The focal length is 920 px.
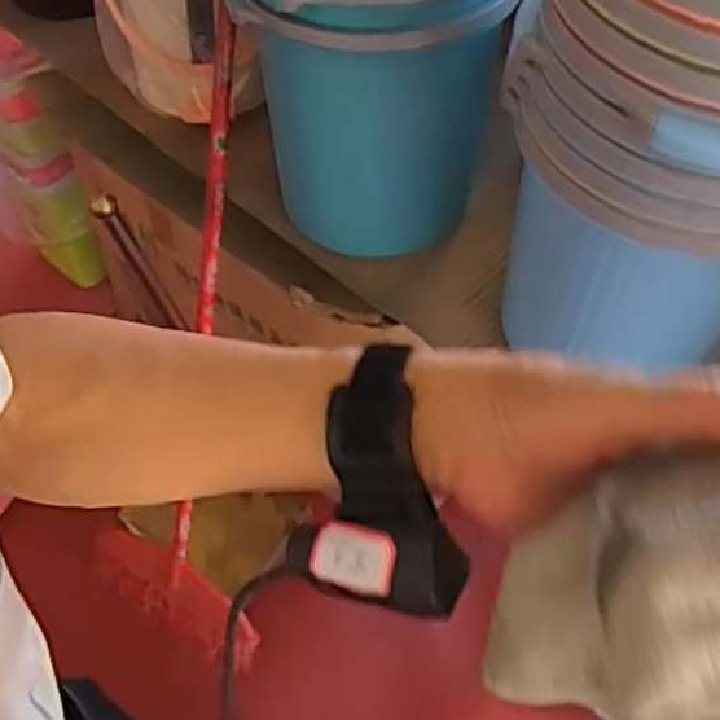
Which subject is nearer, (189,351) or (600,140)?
(189,351)

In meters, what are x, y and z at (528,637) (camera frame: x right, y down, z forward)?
(0.058, 0.095, 0.344)

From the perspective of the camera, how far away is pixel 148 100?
112.9cm

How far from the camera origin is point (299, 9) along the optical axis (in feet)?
2.458

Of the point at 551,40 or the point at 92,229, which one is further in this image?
the point at 92,229

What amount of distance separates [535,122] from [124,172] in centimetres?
69.8

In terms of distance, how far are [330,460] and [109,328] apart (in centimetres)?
12.3

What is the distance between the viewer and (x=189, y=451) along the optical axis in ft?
1.330

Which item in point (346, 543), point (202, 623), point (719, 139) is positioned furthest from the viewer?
point (202, 623)

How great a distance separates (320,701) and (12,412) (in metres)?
1.186

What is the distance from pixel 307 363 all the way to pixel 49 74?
3.467ft

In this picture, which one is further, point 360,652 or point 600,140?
point 360,652

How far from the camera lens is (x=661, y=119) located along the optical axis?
22.95 inches

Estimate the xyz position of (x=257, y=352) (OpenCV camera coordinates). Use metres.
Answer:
(-0.046, -0.004, 0.407)

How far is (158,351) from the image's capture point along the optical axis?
1.351 ft

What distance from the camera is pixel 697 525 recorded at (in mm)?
286

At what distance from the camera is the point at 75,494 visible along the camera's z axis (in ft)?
1.378

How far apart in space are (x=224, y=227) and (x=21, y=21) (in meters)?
0.499

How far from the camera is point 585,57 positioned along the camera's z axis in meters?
0.621

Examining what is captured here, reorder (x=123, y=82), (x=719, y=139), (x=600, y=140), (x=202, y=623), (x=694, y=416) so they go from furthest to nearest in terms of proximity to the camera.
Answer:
(x=202, y=623)
(x=123, y=82)
(x=600, y=140)
(x=719, y=139)
(x=694, y=416)

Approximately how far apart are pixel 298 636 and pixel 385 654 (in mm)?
138

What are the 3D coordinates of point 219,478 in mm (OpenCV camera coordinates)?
(-62, 51, 410)

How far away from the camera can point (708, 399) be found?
0.314 metres
